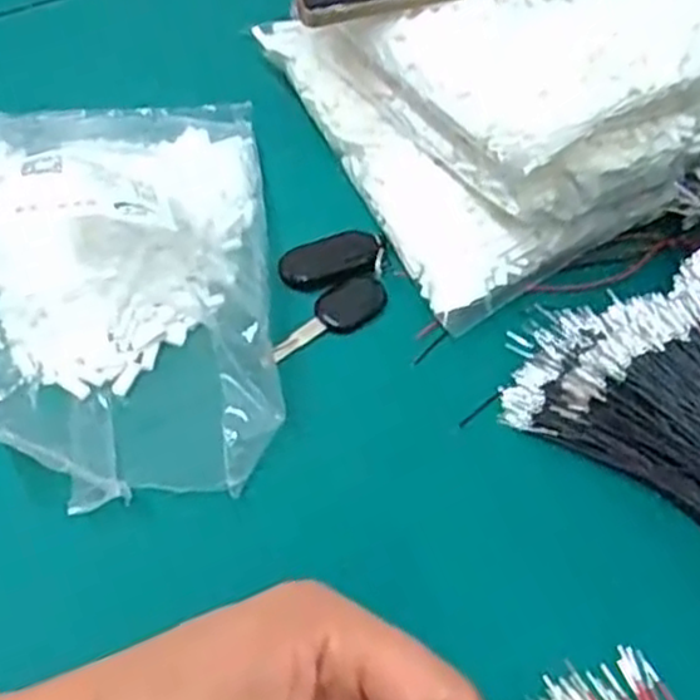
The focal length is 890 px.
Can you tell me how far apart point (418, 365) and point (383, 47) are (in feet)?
0.556

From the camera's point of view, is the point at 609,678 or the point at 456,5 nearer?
the point at 609,678

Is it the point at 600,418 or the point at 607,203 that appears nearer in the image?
the point at 600,418

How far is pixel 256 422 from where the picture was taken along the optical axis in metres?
0.424

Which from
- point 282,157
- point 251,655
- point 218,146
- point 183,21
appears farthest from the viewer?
point 183,21

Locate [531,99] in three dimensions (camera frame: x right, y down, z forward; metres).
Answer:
(0.083, -0.114, 0.404)

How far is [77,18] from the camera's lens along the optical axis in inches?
27.88

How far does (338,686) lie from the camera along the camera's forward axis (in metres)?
0.223

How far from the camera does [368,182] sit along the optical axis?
1.685ft

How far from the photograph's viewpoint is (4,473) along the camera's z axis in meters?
1.011

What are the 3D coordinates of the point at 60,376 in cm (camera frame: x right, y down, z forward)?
(-14.4, 1.3, 44.0)

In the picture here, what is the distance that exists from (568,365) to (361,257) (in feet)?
0.429

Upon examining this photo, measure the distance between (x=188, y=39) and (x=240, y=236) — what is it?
1.111 ft

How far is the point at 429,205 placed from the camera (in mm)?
497

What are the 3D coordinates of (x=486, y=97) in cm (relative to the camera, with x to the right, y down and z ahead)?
(6.5, -12.0, 42.0)

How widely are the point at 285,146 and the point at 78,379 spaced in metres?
0.255

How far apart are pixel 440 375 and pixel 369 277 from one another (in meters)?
0.068

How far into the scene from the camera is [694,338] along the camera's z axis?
1.342ft

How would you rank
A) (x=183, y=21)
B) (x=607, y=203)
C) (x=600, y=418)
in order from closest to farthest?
(x=600, y=418) → (x=607, y=203) → (x=183, y=21)

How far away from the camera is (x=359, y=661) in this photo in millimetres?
222

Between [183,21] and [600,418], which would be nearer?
[600,418]

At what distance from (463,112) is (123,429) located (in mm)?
227

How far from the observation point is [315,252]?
1.649ft
